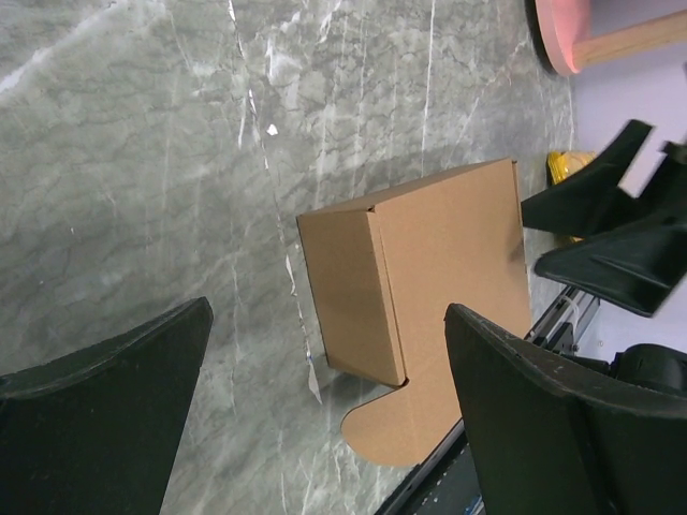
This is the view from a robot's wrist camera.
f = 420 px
What's the distance to the box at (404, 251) from the camera position?
210 mm

How far do the fingertips need to slide left or right to match up with the box?
right by 36 mm

